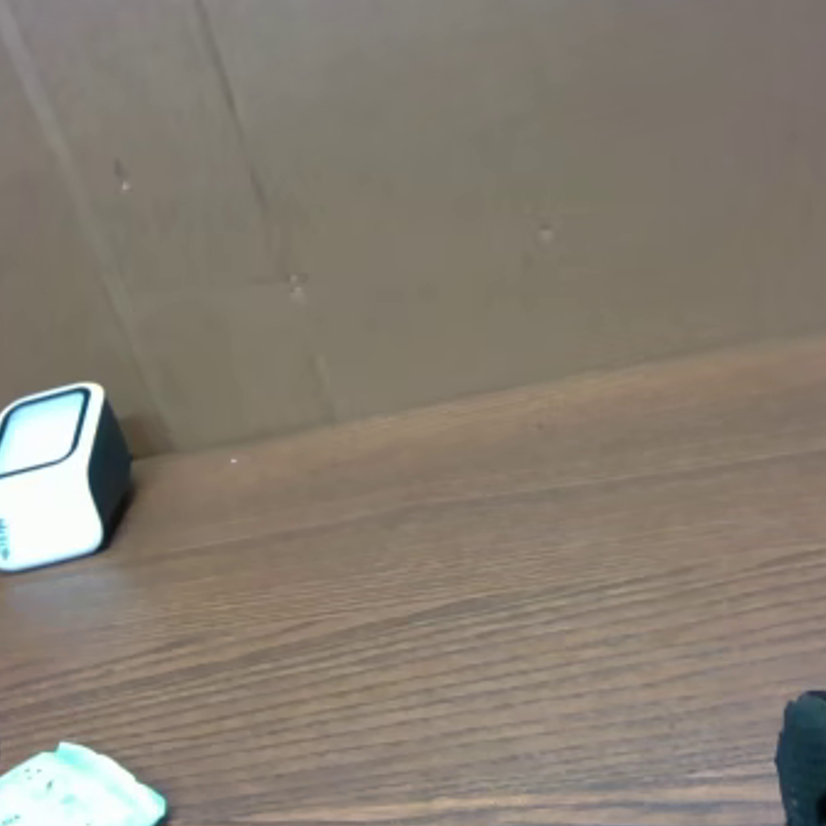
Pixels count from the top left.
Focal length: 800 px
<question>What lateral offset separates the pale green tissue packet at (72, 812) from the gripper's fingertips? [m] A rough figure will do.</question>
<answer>0.13 m left</answer>
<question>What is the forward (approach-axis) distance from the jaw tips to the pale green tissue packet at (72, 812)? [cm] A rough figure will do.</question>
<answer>about 15 cm</answer>
